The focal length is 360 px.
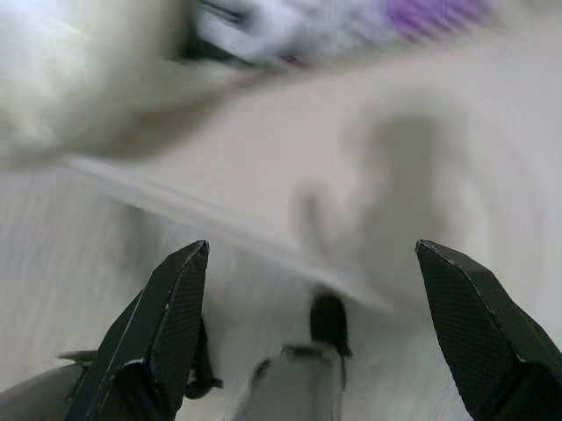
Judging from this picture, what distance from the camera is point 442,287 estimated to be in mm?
95

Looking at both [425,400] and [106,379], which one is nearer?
[106,379]

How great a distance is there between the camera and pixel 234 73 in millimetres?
223

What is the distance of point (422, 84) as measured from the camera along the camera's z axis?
0.689ft

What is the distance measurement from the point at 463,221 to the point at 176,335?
0.176 metres

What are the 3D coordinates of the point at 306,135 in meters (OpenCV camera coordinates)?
(0.015, -0.043, 0.218)

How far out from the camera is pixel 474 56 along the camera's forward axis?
0.679ft

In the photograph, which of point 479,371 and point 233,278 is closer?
point 479,371

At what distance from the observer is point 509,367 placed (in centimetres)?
6.7

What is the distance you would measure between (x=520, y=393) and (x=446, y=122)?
0.560 ft

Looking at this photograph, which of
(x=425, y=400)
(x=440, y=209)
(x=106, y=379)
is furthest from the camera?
(x=425, y=400)

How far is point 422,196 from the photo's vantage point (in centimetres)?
20.5

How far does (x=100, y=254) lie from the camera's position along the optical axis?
728 mm

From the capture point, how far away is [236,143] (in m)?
0.223

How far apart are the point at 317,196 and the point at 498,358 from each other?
151 millimetres

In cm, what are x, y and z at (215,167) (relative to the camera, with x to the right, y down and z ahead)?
(-4.2, -2.4, 22.5)

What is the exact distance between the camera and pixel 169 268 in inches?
3.47

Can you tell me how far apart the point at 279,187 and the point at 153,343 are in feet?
0.516

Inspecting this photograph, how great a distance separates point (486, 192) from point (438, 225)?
32 mm

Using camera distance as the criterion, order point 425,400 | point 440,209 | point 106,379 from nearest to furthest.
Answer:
point 106,379 → point 440,209 → point 425,400

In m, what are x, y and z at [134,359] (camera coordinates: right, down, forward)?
(-0.027, 0.028, 0.064)

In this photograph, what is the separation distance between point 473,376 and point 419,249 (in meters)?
0.041

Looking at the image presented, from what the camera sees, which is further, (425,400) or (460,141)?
(425,400)
